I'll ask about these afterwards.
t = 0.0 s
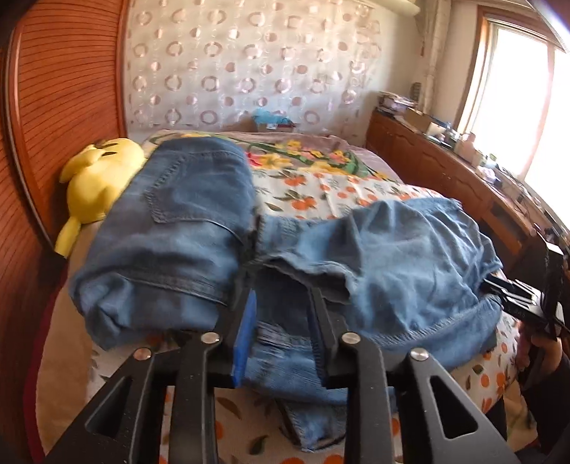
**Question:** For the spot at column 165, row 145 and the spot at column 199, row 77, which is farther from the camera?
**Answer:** spot at column 199, row 77

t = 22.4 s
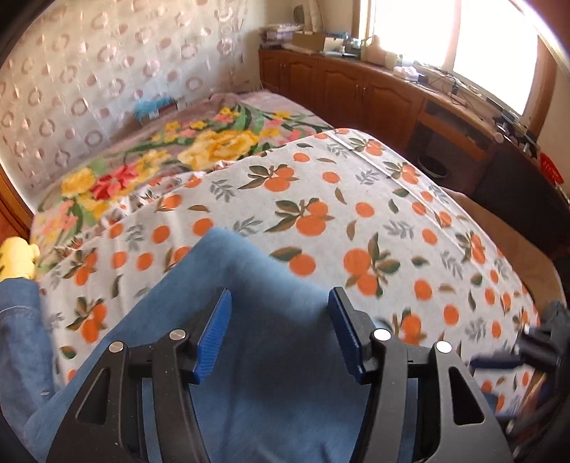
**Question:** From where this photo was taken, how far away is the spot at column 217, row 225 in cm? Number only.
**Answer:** 19.0

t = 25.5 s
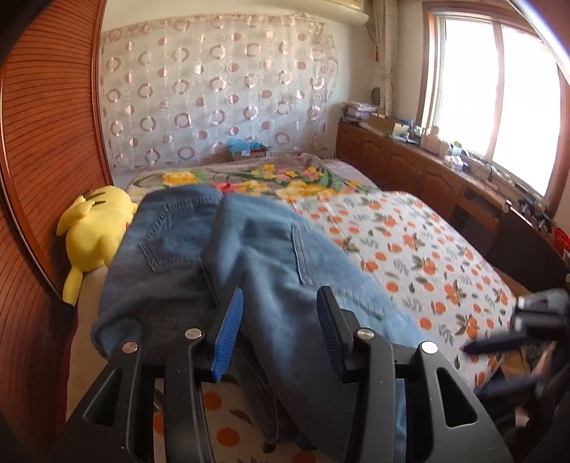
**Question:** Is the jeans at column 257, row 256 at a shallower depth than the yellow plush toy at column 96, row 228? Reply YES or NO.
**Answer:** YES

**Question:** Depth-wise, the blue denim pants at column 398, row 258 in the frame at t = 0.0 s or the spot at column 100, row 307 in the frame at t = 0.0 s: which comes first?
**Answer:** spot at column 100, row 307 in the frame at t = 0.0 s

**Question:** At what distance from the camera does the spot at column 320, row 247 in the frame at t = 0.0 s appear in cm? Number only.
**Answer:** 21.1

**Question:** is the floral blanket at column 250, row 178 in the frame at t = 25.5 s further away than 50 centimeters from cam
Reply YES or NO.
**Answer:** YES

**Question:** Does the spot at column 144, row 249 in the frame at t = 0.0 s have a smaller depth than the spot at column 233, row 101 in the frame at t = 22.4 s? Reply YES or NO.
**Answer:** YES

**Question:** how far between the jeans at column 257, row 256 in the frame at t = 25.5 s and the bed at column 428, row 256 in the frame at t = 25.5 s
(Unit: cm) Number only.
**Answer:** 31.6

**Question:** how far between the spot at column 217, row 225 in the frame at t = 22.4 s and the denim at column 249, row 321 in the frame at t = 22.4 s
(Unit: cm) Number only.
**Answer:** 10.2

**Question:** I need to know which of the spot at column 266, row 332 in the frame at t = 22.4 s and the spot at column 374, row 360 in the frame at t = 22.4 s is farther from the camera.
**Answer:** spot at column 266, row 332 in the frame at t = 22.4 s

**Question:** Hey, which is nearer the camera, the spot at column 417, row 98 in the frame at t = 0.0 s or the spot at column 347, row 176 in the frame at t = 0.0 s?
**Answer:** spot at column 347, row 176 in the frame at t = 0.0 s

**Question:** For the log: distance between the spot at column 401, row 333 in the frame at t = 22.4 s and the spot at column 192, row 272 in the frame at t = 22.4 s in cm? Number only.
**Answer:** 15.4

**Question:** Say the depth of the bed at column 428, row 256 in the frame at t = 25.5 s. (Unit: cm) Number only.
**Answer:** 32.2

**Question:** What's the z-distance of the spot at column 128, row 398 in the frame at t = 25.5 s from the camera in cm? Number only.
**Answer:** 3.8

